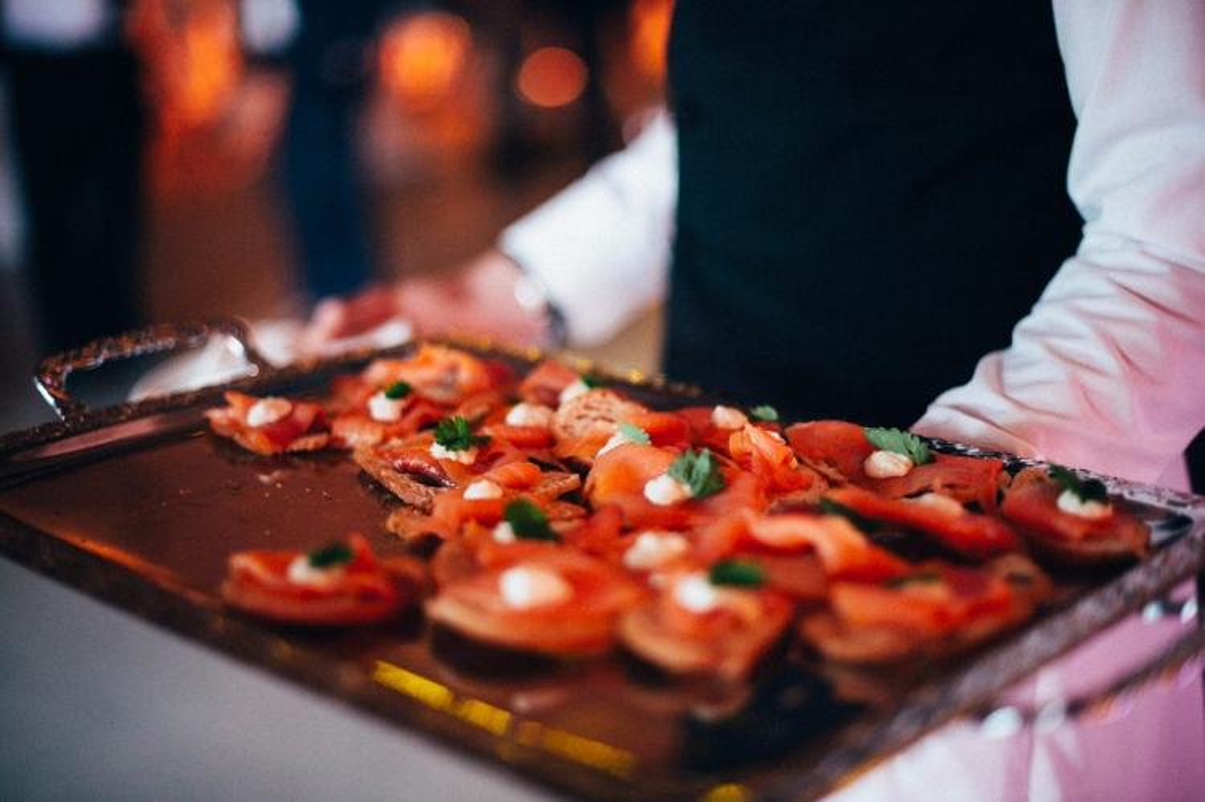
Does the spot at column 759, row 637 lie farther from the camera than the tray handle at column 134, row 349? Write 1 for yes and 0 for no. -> 0
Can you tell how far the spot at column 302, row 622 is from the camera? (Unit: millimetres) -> 689 mm
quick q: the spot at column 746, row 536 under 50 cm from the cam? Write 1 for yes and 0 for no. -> 0
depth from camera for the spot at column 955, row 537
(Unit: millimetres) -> 719 mm
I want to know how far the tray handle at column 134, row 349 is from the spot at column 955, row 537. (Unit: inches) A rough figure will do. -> 18 in
